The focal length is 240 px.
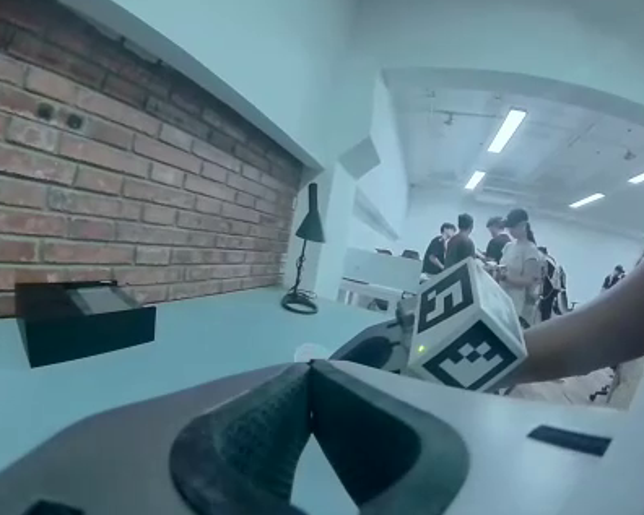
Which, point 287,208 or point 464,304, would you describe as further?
point 287,208

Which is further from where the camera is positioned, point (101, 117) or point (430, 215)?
point (430, 215)

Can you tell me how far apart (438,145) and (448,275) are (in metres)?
4.544

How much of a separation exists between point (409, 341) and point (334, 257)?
128.3 cm

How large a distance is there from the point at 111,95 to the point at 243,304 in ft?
2.496

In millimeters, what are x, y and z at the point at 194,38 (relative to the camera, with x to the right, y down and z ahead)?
(-308, -540, 426)

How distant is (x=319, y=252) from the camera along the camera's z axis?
51.00 inches

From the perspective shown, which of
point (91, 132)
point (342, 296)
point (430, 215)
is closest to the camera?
point (91, 132)

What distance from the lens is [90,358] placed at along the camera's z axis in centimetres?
32.1

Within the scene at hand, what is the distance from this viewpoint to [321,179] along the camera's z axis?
1.298 metres

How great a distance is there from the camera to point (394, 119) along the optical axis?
9.828 feet

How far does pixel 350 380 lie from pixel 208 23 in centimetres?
80.5

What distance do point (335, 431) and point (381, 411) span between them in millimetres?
31

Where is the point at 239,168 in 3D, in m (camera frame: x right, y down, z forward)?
(-0.319, -0.350, 0.889)

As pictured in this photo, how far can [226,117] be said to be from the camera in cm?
76.2

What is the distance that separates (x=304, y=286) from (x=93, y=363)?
1.056 metres

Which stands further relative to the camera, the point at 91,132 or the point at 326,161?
the point at 326,161

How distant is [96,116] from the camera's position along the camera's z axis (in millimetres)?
385

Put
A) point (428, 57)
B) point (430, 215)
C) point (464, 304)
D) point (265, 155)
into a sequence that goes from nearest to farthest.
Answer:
1. point (464, 304)
2. point (265, 155)
3. point (428, 57)
4. point (430, 215)

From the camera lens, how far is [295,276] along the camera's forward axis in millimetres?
1351

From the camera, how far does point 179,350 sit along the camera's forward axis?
1.517ft

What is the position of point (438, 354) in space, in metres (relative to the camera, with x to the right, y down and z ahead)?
(0.080, 0.067, 0.157)

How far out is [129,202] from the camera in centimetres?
52.5
